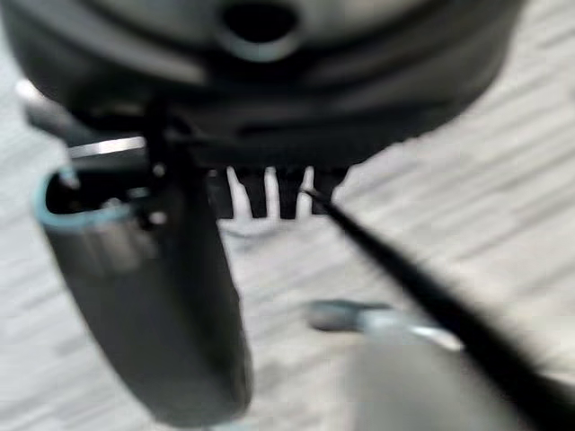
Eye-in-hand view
Depth of the spot at pixel [345, 17] from the viewer?
The depth is 39 millimetres.

Depth of the spot at pixel [209, 39] from the viewer?
The depth is 40 millimetres.

Depth of the spot at pixel [154, 375] from the viewer?
The depth is 66 millimetres.

Depth of the spot at pixel [213, 298] from the viewer?
The depth is 65 millimetres.

Depth of the spot at pixel [434, 241] from the viewer?
The depth is 605 millimetres.

